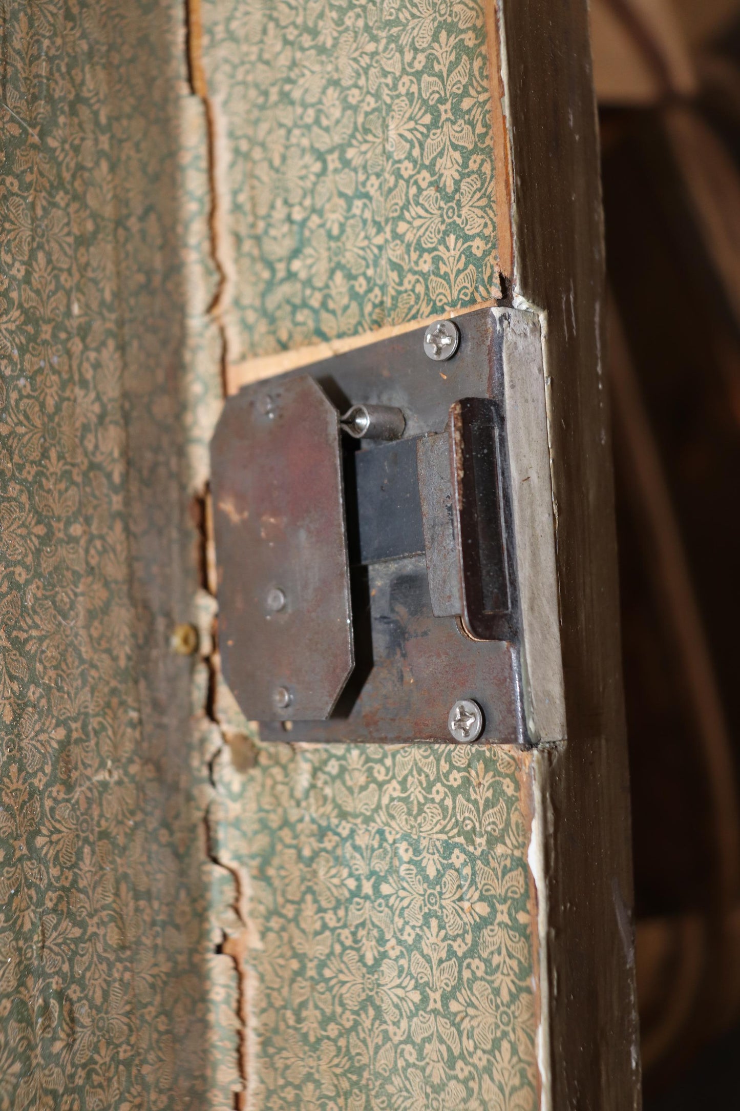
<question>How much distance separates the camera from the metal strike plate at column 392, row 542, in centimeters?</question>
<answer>23.7</answer>
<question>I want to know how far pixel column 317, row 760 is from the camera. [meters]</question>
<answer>0.260</answer>
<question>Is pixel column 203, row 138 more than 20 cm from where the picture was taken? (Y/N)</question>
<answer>Y</answer>
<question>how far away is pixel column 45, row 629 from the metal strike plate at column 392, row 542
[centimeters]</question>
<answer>6.3</answer>
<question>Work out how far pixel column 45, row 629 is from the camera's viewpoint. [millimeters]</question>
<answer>250</answer>
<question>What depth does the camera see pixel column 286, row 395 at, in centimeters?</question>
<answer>25.3</answer>
